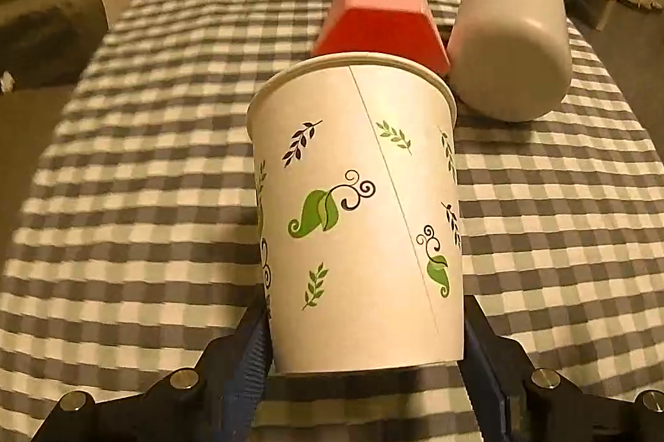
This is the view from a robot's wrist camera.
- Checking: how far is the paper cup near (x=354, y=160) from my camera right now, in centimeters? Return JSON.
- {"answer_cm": 9.8}
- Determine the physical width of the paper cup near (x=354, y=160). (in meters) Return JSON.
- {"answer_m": 0.056}
